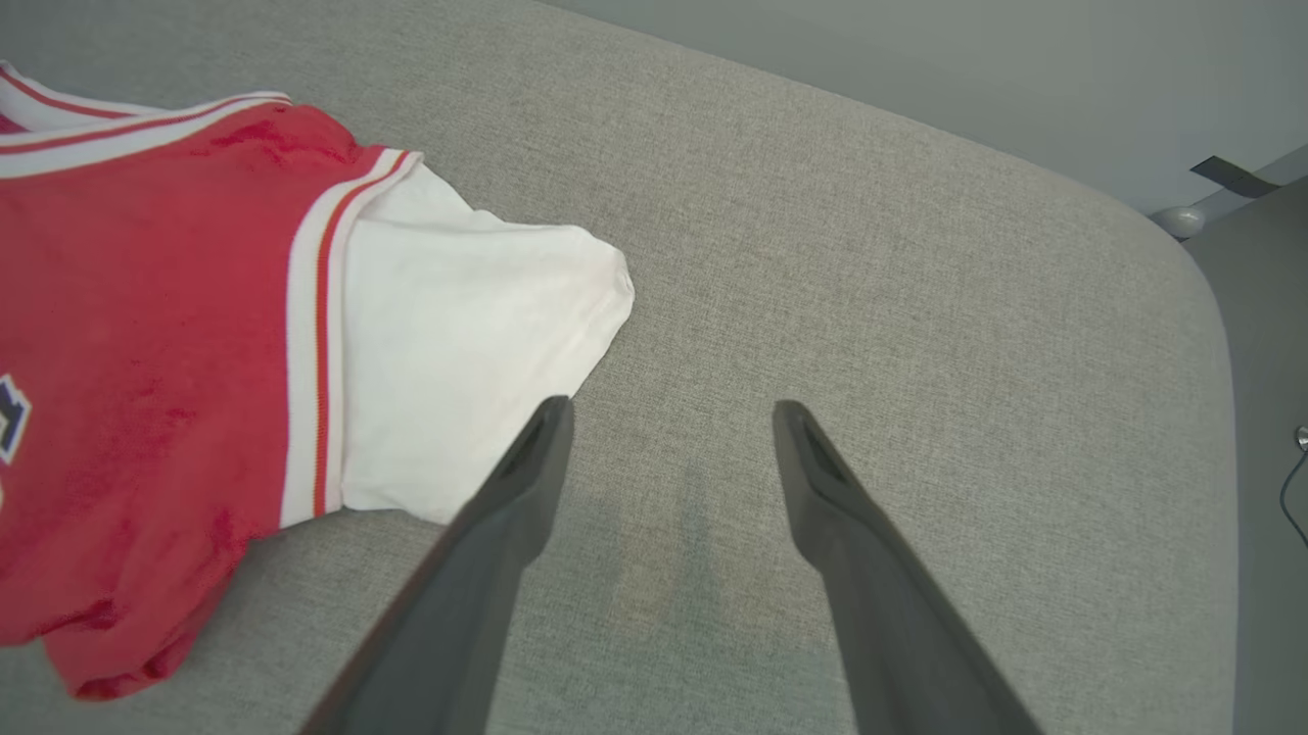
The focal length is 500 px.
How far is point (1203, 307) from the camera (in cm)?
27.2
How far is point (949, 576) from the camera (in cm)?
20.0
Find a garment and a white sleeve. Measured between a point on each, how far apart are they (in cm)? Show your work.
Garment: at (292, 335), depth ≈ 16.8 cm
White sleeve: at (487, 299), depth ≈ 19.3 cm
Offset in the image plane ≈ 6.1 cm
Depth offset = 19.3 − 16.8 = 2.5 cm
Distance = √(offset in the image plane² + depth offset²) = √(6.1² + 2.5²) = 6.6 cm
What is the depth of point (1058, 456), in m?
0.22
